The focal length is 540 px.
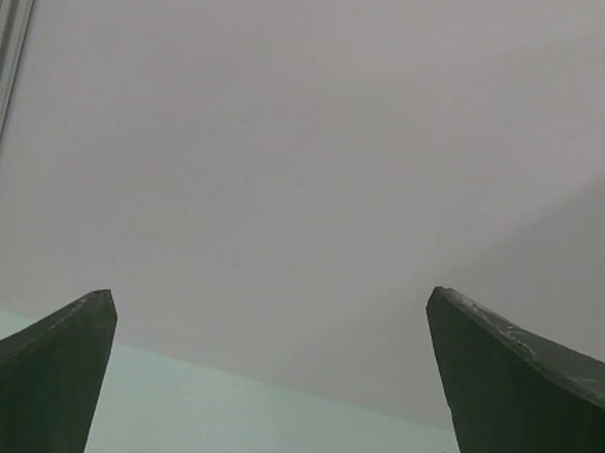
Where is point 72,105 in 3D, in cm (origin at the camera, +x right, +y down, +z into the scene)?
(-29.0, -15.2, 66.8)

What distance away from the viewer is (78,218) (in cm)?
70.7

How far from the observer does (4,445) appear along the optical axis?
8.8 centimetres

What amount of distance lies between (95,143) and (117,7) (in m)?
0.170

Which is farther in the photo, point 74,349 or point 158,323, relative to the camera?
point 158,323

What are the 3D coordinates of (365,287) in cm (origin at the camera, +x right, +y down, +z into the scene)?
(9.0, 8.8, 78.7)

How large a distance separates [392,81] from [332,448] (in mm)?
486

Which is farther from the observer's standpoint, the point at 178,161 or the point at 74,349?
the point at 178,161

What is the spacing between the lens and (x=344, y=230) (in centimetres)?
76.0

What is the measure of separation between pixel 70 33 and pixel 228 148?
238 millimetres

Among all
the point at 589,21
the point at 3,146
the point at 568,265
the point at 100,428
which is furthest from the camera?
the point at 568,265

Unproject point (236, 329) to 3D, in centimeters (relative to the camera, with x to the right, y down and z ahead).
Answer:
(-9.6, 14.8, 77.9)

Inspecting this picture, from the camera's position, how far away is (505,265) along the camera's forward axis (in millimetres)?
807

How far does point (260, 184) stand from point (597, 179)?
0.482 m

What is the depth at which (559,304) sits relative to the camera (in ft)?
2.751

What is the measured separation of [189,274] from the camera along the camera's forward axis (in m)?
0.748

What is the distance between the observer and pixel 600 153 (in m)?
0.778

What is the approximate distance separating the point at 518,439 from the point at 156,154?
657mm

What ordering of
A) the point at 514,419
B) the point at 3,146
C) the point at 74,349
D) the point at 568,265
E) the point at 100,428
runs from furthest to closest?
the point at 568,265
the point at 3,146
the point at 100,428
the point at 74,349
the point at 514,419

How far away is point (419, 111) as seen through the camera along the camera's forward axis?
72.7cm

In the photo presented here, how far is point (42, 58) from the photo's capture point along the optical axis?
0.648 metres

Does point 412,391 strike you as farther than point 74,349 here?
Yes

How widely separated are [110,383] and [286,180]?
344mm
